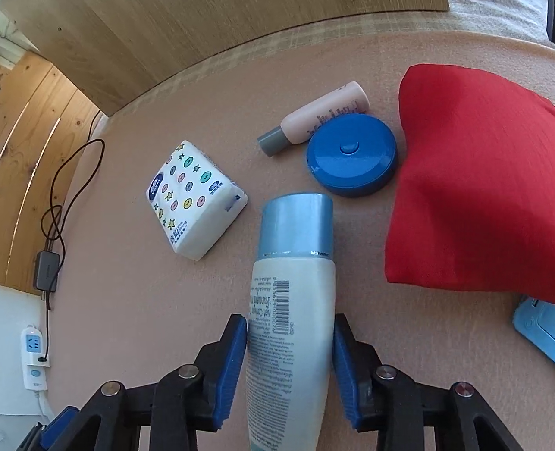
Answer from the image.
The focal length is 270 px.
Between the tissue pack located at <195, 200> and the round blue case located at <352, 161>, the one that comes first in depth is the round blue case.
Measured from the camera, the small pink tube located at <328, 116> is 142 mm away.
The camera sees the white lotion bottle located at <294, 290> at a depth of 100 mm.
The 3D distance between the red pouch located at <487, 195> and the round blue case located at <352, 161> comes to 75 mm.
